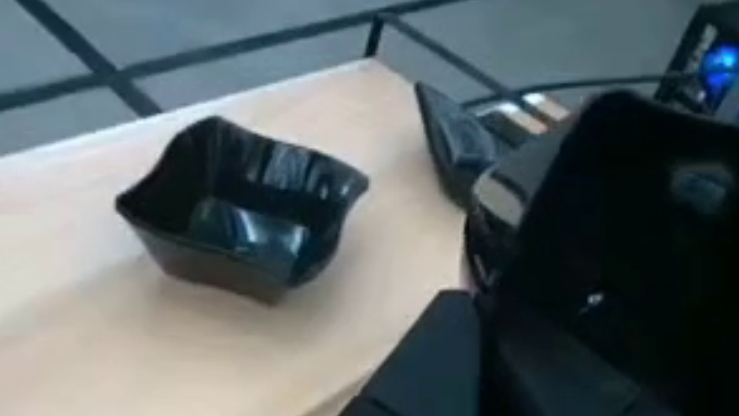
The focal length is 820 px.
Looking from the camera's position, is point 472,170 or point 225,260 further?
point 472,170

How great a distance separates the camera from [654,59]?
3165mm

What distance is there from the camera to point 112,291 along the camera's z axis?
344 millimetres

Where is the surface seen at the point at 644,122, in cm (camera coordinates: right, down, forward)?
(4.0, -1.2, 11.6)

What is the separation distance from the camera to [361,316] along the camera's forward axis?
0.365 metres

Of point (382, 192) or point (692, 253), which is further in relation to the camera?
point (382, 192)

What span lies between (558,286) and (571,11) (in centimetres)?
347.6

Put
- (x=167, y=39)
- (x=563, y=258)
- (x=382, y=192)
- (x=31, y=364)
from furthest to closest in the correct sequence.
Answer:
(x=167, y=39) → (x=382, y=192) → (x=31, y=364) → (x=563, y=258)

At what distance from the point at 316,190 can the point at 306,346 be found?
0.075 metres

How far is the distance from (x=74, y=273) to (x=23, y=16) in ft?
7.660

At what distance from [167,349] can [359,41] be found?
2505 mm

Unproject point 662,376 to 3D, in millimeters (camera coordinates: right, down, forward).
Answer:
(45, 26, 125)

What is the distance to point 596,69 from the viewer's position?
2976 millimetres

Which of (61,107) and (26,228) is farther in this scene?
(61,107)

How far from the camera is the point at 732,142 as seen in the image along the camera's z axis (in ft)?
0.400

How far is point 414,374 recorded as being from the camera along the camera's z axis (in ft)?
0.261

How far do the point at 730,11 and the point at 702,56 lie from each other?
0.487 feet

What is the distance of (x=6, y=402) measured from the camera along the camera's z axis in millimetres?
292

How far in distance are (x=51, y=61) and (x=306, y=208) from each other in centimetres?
211.9

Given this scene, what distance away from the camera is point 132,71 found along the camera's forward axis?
2.304m

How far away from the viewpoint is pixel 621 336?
0.119 meters

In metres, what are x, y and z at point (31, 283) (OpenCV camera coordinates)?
(-0.137, 0.031, 0.338)

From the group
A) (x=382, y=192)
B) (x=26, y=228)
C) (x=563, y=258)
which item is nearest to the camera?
(x=563, y=258)
